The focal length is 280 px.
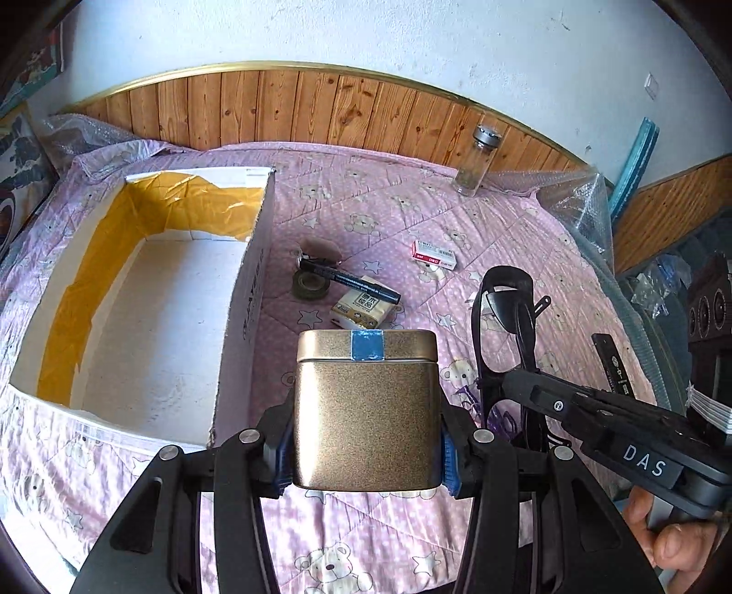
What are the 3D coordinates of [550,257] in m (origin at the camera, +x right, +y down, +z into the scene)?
(0.442, -0.127, 0.561)

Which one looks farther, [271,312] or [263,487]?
[271,312]

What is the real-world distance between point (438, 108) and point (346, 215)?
0.40m

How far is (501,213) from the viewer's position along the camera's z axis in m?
0.63

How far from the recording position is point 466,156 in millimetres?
585

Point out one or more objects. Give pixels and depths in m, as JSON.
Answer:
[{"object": "speckled gold tin", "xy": [365, 407], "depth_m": 0.081}, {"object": "white box", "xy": [174, 293], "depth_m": 0.297}]

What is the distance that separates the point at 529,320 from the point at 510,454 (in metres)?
0.11

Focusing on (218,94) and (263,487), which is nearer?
(263,487)

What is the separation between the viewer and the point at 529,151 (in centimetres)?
63.2

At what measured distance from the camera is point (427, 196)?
575mm

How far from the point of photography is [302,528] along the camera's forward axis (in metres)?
0.19

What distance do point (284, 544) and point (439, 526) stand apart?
0.14 metres

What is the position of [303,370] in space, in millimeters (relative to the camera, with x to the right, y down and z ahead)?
(-20, 19, 86)

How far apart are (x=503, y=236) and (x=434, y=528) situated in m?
0.56

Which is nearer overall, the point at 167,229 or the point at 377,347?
the point at 377,347

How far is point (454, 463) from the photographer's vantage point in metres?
0.07

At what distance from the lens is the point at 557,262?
1.824ft

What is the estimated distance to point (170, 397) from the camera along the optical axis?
0.743 ft
